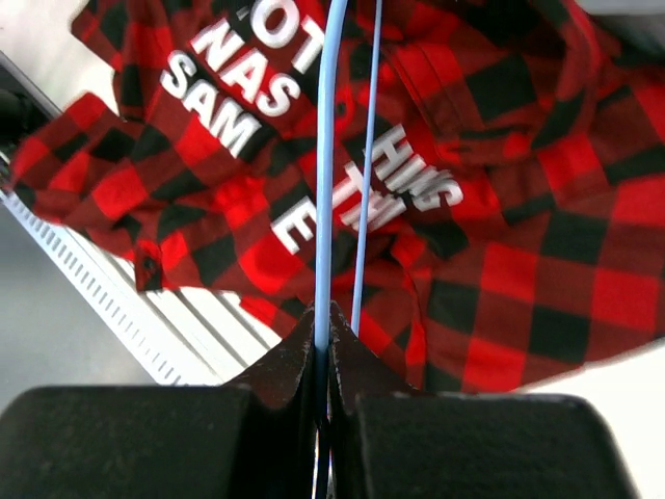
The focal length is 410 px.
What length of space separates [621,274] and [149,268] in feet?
1.28

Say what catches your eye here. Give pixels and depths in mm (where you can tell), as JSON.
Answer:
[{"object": "hanger wire", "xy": [327, 156]}, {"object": "shirt", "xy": [520, 260], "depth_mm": 299}]

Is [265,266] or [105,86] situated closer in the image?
[265,266]

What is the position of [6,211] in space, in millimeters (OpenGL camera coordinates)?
(-379, 48, -468)

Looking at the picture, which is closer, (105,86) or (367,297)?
(367,297)

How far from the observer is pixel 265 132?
1.089 feet

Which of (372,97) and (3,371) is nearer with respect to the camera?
(372,97)

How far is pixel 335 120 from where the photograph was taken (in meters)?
0.31

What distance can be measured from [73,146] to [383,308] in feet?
1.16

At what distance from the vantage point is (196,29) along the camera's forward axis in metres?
0.36

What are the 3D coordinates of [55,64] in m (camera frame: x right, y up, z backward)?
(-0.309, 0.210, -0.449)

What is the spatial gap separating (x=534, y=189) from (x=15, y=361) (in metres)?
0.57

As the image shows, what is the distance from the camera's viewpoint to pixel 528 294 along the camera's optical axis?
0.966ft

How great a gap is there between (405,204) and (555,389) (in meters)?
0.18

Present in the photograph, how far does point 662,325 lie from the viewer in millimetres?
274

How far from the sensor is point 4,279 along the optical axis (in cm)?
46.9

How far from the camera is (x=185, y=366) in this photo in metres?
0.40

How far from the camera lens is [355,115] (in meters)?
0.31
